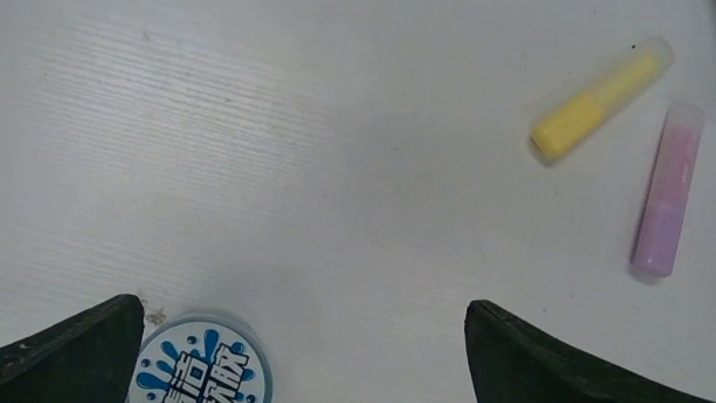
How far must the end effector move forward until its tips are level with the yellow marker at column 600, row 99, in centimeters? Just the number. 20
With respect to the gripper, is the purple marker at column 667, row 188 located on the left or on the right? right
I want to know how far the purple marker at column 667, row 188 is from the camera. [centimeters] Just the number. 34
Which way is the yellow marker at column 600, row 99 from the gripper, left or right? right
